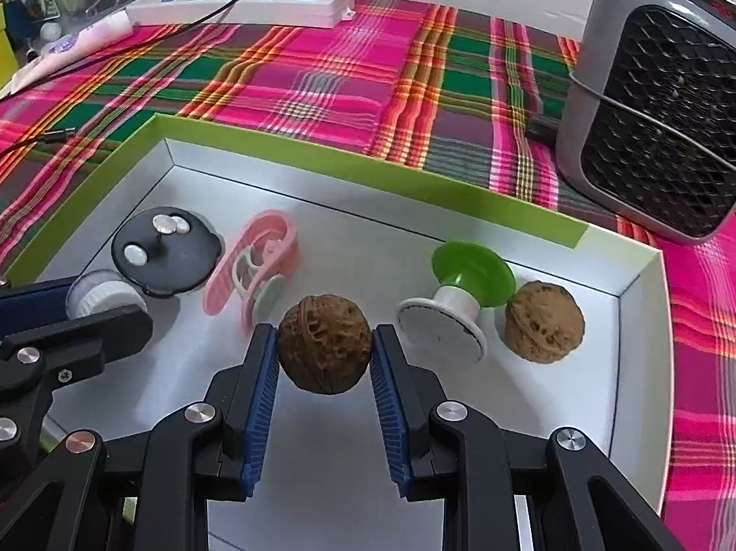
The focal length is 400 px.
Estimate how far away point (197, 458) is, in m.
0.068
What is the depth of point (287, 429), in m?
0.122
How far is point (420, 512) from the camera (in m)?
0.102
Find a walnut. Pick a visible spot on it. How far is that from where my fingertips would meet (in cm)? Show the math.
Where the fingertips would meet: pixel (323, 346), depth ≈ 12.9 cm
Walnut: pixel (324, 334), depth ≈ 10.9 cm
Forward = object depth - fingertip depth = 10.9 - 12.9 = -2.0 cm
Right of the fingertips ≈ 0.0 cm
Down from the fingertips ≈ -0.9 cm
Total distance = √(forward² + right² + down²) = √((-2.0)² + 0.0² + (-0.9)²) = 2.2 cm
